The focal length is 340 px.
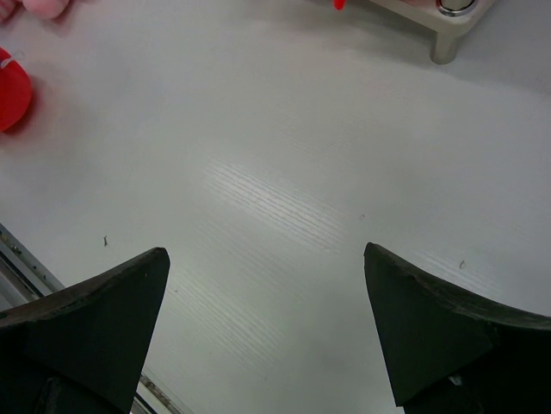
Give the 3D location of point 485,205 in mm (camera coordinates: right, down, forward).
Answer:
(178, -3, 287)

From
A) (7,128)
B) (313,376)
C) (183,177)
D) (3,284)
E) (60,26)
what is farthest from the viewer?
(60,26)

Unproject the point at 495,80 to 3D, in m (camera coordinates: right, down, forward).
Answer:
(0.203, -0.120, 0.313)

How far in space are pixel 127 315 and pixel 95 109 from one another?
43.4cm

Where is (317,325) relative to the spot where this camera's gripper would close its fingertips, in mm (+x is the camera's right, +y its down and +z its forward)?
(41, 84, 153)

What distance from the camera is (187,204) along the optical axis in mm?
374

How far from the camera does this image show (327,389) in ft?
0.939

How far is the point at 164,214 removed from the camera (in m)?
0.380

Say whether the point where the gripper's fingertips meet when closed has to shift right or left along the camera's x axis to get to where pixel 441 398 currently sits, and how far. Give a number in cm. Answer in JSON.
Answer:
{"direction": "right", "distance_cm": 4.4}

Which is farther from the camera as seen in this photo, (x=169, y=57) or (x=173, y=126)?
(x=169, y=57)

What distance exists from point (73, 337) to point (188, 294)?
0.274 m

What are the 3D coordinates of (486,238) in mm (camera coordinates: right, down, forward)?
(174, 24, 281)

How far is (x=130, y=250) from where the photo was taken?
0.381 metres

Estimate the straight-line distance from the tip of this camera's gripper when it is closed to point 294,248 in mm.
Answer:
179

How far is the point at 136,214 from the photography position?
39.1cm

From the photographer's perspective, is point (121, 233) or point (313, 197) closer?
point (313, 197)

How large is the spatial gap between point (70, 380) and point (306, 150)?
29.9cm

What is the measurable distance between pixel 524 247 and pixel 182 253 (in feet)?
1.026

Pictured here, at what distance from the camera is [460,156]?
30.4 centimetres

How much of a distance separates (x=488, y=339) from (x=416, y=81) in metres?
0.328

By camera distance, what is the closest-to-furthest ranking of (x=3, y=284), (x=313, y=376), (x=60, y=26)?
(x=313, y=376), (x=3, y=284), (x=60, y=26)

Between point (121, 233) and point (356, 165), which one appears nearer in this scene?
point (356, 165)

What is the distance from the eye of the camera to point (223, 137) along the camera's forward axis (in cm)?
38.3

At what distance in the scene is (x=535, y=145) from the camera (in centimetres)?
28.8

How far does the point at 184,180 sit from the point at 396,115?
0.234 metres

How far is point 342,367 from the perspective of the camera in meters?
0.287

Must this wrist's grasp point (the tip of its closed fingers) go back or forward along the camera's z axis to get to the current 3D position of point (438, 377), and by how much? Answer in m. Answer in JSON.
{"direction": "back", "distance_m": 0.069}
